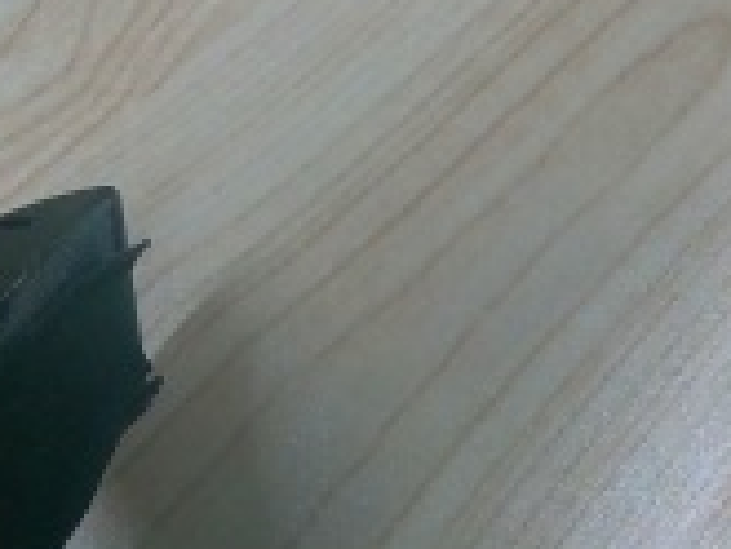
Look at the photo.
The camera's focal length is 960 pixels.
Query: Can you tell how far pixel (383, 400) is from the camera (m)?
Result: 0.102
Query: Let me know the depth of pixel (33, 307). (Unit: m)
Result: 0.077
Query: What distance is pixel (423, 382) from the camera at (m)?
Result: 0.103
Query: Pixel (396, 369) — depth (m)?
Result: 0.103
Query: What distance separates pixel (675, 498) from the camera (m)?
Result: 0.096
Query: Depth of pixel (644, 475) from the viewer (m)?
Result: 0.097
